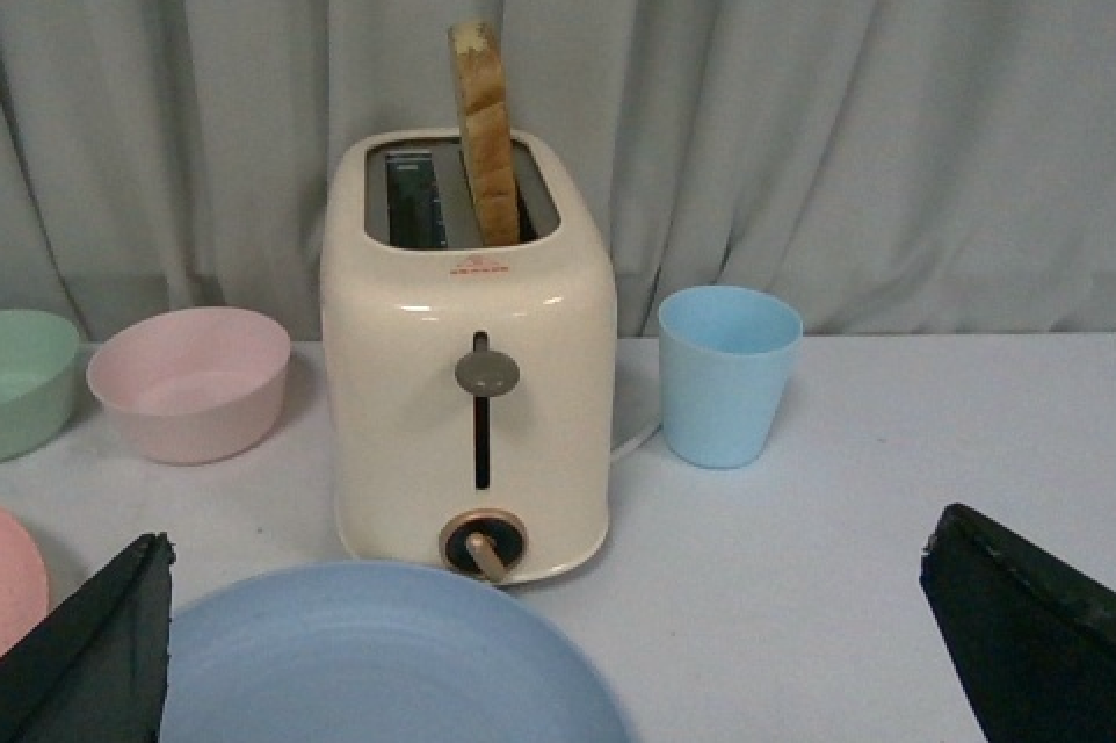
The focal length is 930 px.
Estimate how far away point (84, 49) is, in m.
0.52
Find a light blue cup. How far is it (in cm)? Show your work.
Location: (706, 412)
Edges: (730, 286), (730, 467)
Size in pixels = 467 - 286 = 181 px
Real size ~ 10.3 cm
Distance = focal length * real size / size in pixels = 930 * 10.3 / 181 = 52.9 cm
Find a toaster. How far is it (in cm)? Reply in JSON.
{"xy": [469, 354], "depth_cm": 35.3}
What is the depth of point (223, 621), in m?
0.40
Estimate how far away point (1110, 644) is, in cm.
7.3
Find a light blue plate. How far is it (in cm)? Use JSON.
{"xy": [372, 716], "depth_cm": 37.3}
